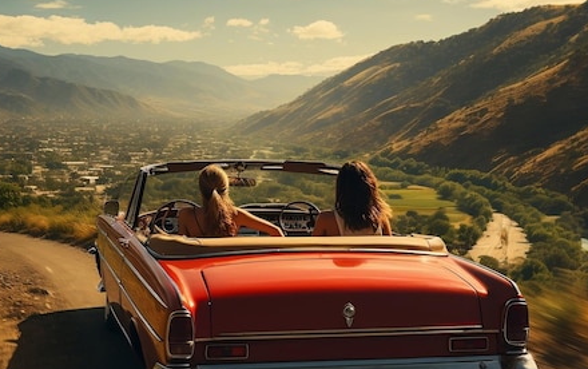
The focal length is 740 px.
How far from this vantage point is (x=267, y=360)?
359 centimetres

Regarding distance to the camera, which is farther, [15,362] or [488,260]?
[488,260]

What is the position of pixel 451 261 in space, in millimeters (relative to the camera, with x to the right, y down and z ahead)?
(916, 450, 4393)

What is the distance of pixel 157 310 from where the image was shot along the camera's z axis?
383 cm

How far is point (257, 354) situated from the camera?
3583mm

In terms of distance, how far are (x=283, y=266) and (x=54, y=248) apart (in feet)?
36.7

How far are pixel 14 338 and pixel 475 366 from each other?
4.67 m

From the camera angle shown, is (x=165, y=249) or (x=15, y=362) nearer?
(x=165, y=249)

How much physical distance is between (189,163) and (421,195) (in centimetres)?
7305

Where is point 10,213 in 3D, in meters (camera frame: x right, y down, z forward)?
(-8.54, 0.87, 21.77)

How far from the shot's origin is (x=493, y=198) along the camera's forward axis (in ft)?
252

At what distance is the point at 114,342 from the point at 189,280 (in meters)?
3.11

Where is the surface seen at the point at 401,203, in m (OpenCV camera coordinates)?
(9.79, 1.77, 68.25)

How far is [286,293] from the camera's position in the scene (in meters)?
3.65

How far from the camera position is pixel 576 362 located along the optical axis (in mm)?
6458

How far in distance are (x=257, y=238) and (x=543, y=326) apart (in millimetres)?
4449

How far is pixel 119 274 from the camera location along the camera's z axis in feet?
18.1

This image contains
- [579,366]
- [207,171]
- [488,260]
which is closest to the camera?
[207,171]

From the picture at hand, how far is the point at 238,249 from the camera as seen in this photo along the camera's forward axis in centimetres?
423

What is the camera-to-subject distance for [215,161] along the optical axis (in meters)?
6.15

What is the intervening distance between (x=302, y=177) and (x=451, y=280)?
3624 mm

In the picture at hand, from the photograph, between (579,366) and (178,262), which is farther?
(579,366)

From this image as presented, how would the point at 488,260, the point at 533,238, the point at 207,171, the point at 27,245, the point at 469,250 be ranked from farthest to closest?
1. the point at 533,238
2. the point at 469,250
3. the point at 488,260
4. the point at 27,245
5. the point at 207,171
